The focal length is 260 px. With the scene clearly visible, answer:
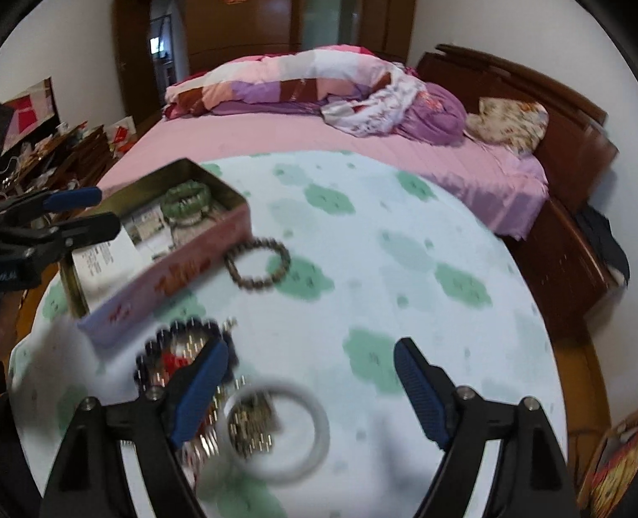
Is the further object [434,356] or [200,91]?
[200,91]

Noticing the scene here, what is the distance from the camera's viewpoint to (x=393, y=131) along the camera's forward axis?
882 mm

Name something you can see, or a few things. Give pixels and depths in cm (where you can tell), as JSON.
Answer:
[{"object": "brown bead bracelet", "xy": [256, 262]}, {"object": "round table", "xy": [398, 248], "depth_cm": 25.5}, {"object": "dark bead bracelet", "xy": [181, 327]}, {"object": "pale bangle", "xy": [322, 423]}]

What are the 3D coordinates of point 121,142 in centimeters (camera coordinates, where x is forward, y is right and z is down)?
(191.2, -207.9, -130.6)

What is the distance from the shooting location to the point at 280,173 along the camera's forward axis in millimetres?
332

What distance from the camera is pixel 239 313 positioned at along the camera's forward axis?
19.9 centimetres

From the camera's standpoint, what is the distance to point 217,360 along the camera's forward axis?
3.77 inches

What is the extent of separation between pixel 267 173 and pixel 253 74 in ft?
2.914

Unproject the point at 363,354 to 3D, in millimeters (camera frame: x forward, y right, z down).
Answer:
(182, 34, 71)

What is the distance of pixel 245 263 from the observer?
234 mm

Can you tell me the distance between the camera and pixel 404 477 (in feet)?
0.382

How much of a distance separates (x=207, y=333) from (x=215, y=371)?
0.092 metres

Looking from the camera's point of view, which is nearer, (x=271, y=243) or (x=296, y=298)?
(x=296, y=298)

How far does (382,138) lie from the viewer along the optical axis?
845mm

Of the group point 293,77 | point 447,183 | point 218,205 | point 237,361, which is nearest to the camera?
point 237,361

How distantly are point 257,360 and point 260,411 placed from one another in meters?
0.041

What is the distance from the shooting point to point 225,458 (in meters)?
0.119

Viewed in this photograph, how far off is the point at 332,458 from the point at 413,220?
0.833 ft
